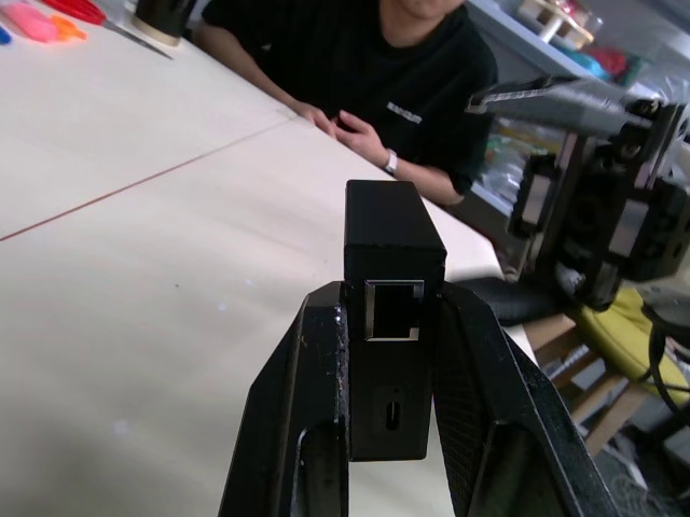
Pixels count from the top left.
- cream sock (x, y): Cream sock not found.
